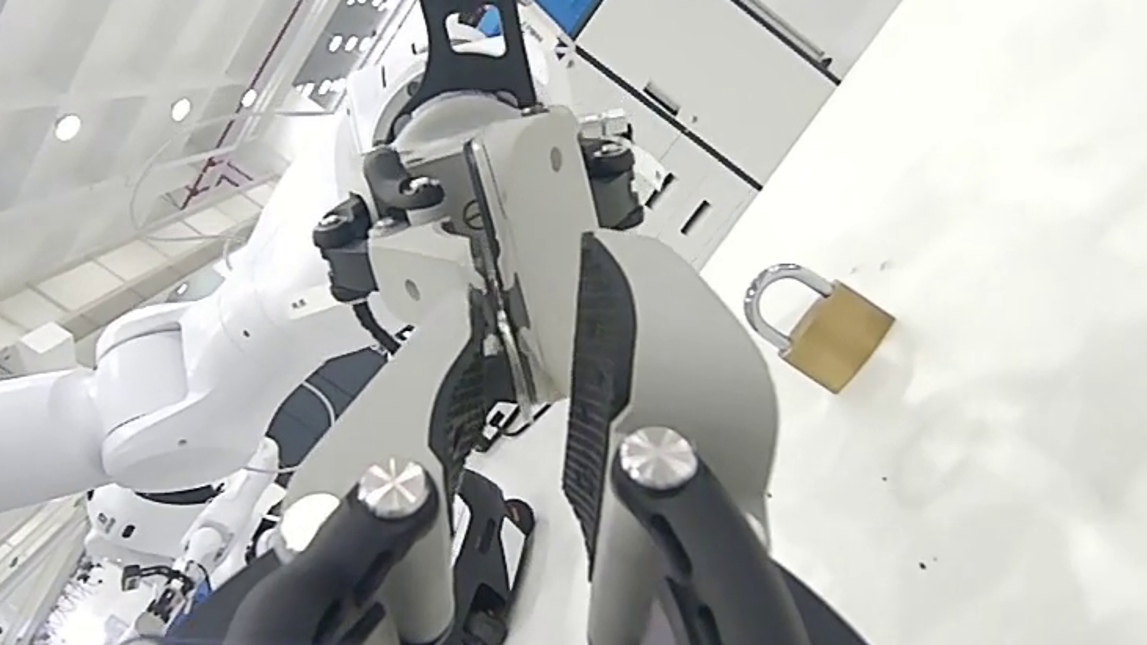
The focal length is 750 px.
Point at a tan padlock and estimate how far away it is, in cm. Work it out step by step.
Location: (838, 335)
Edge pixels: (783, 359), (836, 283)
Span in the image = sqrt((836 - 783)**2 + (359 - 283)**2) = 93 px
True span ~ 4.1 cm
Distance from the camera = focal length * true span / span in the image = 750 * 4.1 / 93 = 33.1 cm
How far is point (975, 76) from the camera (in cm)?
39.0
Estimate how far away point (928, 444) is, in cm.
27.0
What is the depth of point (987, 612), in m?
0.209
